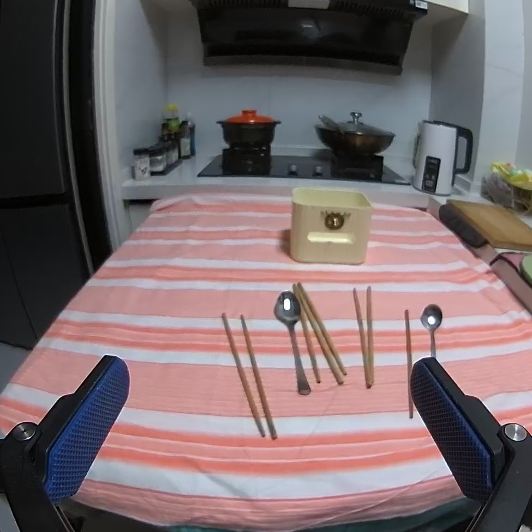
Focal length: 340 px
- If I exchange the positions of the small spoon at 430,323 and the large spoon at 291,334, which way does the small spoon at 430,323 travel in this photo, left or right? Format: JSON
- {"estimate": "left"}
- Placing cropped thumbnails of the small spoon at 430,323 and the large spoon at 291,334 side by side in their original left-to-right order, which would be at the left end, the small spoon at 430,323 or the large spoon at 291,334? Format: JSON
- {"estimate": "the large spoon"}
